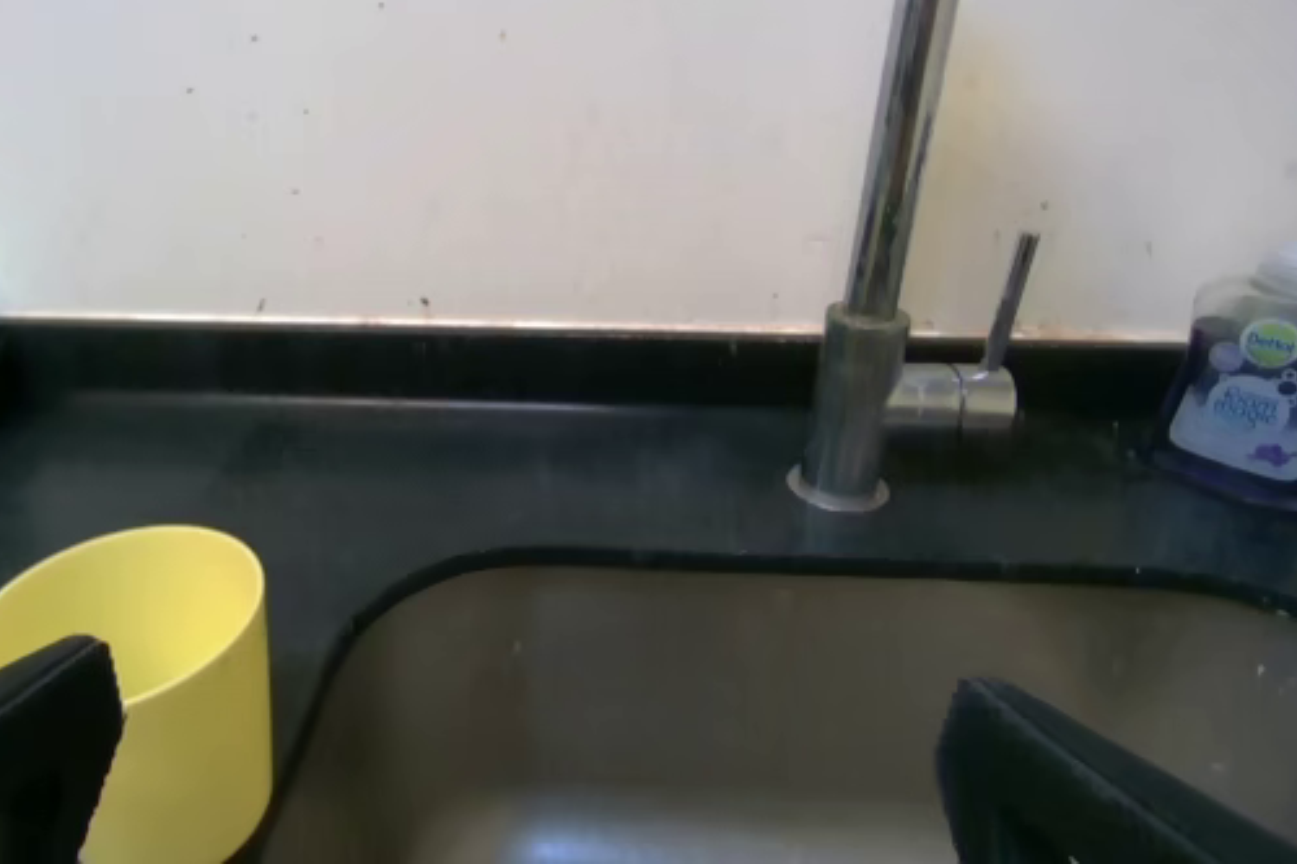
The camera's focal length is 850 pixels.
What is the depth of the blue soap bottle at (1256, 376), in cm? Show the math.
True size ≈ 12.7 cm
Edges: (1256, 268), (1256, 502)
Apparent size = 502 - 268 = 234 px
Depth = focal length · true size / apparent size = 850 · 12.7 / 234 = 46.1 cm
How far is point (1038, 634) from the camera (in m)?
0.396
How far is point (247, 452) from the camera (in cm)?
49.5
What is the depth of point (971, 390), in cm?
43.1
